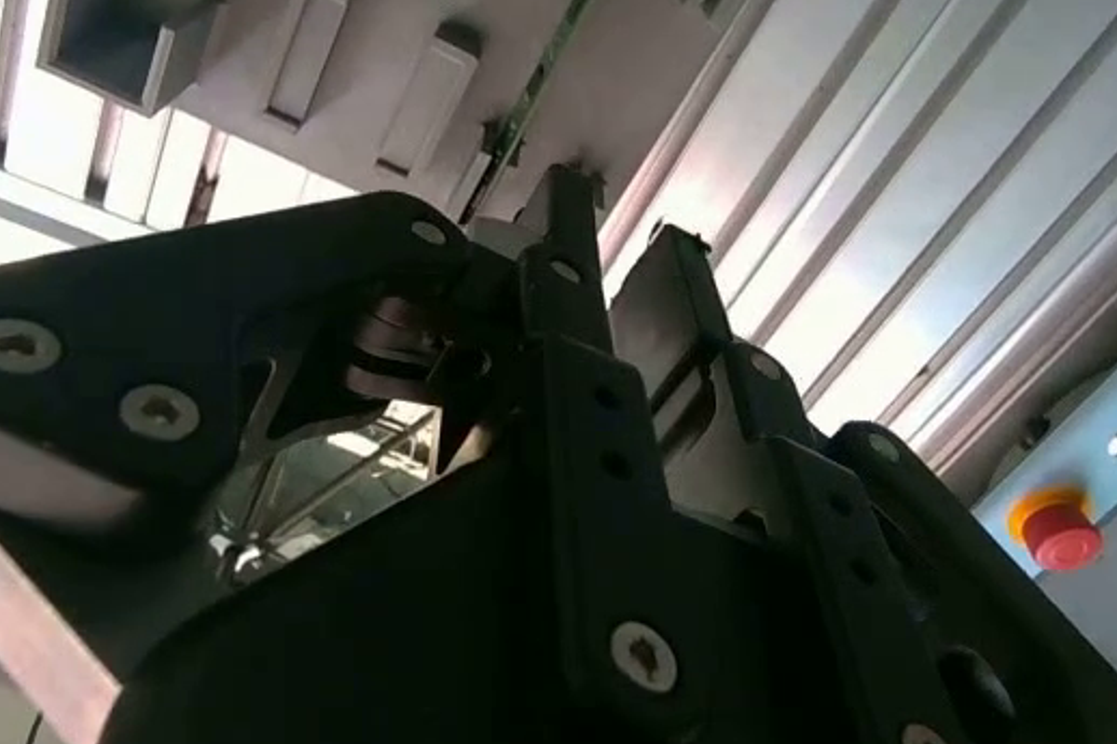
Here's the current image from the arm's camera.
In reality, the red button at x=1062, y=535 is 1.1 inches wide.
From the viewpoint of this photo, the red button at x=1062, y=535 is 14.1 inches away.
